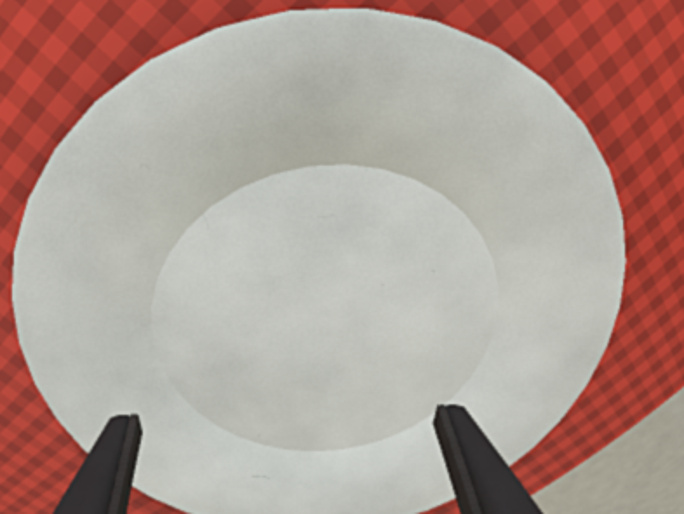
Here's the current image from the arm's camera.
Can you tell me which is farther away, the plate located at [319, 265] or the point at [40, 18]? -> The plate located at [319, 265]
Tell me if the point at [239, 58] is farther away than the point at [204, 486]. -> No
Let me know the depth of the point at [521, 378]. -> Around 207 millimetres
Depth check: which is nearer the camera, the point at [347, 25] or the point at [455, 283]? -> The point at [347, 25]
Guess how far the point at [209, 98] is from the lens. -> Around 138 millimetres
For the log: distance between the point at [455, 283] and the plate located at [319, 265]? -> Around 48 millimetres
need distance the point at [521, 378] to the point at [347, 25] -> Around 148 millimetres
